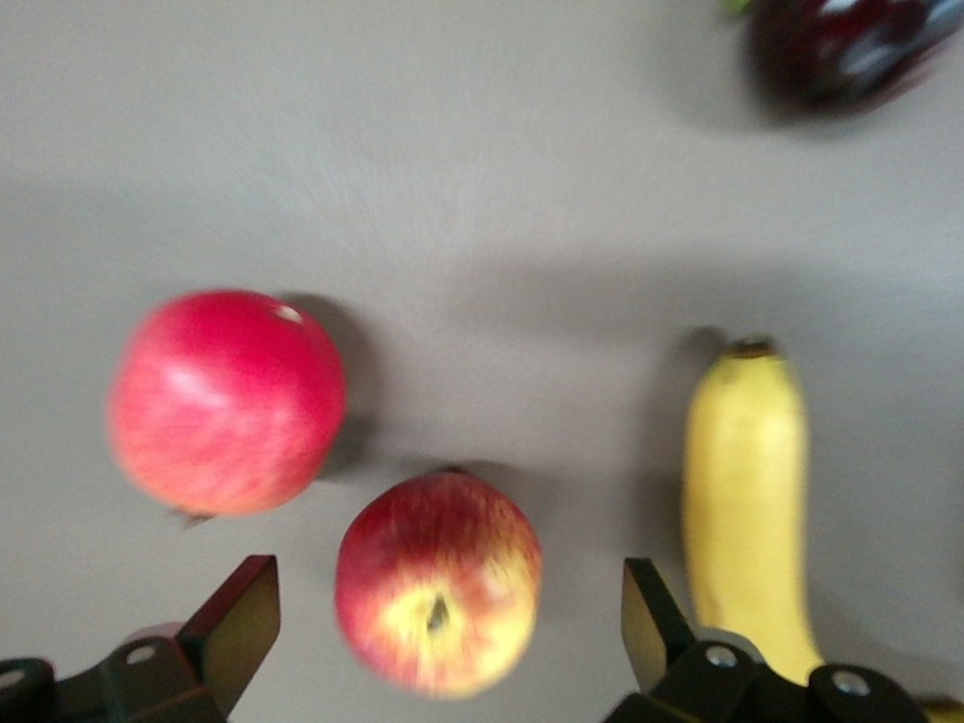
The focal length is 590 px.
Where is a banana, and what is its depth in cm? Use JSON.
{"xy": [746, 514], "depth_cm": 19.6}
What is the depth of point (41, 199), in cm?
23.6
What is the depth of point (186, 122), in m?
0.224
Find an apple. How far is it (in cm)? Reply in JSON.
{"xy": [439, 582], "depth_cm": 18.1}
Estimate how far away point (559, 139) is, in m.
0.212
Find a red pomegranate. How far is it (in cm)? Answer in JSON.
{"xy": [228, 398], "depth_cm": 17.4}
